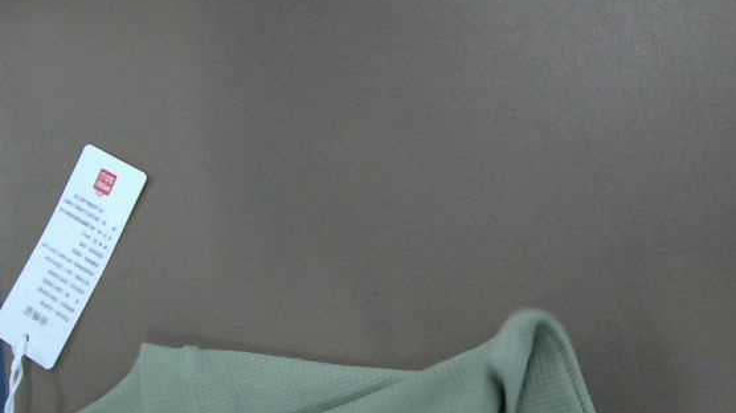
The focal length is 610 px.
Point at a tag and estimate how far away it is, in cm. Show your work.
Pixel: (60, 275)
Opposite edges: (28, 333), (119, 160)
Size in pixels = √((119 - 28)² + (333 - 160)²) = 195 px
Real size ≈ 9.2 cm
Depth = focal length × real size / size in pixels = 610 × 9.2 / 195 = 28.8 cm
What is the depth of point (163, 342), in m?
0.271
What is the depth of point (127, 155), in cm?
29.0
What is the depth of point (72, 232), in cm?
29.1
